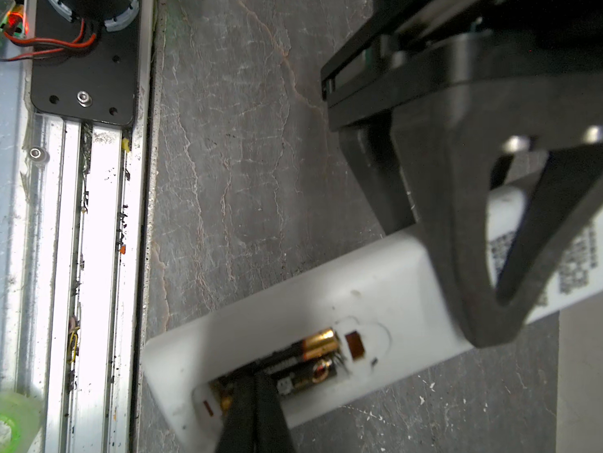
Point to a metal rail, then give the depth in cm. (x=93, y=238), 20.0 cm
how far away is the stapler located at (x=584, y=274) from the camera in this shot can't see any stapler
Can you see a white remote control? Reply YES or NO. YES
